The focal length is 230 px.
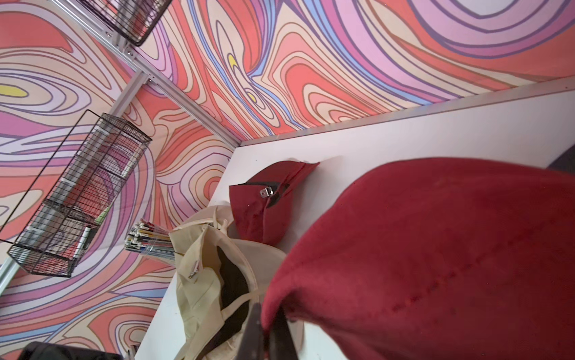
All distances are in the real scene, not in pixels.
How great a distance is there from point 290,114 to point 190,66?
309 mm

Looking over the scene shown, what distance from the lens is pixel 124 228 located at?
0.66m

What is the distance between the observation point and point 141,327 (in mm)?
702

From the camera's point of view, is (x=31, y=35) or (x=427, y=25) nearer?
(x=427, y=25)

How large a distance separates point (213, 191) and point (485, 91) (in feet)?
2.55

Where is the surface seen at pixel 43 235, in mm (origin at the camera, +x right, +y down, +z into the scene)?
(-615, 130, 519)

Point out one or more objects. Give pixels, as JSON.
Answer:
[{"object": "cap", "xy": [448, 263]}]

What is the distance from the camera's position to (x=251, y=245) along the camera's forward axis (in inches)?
15.27

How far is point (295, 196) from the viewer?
52.4 centimetres

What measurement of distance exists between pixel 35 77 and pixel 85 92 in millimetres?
100

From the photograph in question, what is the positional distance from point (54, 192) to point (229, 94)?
1.689 feet

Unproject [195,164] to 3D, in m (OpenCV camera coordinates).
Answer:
(-0.338, -0.053, 0.805)

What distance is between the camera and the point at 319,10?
0.38 metres

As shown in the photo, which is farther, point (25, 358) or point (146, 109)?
point (146, 109)

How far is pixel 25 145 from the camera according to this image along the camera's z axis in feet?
1.69

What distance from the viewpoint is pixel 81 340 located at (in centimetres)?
59.9

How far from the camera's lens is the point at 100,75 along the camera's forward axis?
61.6 centimetres

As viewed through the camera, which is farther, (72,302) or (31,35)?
(72,302)
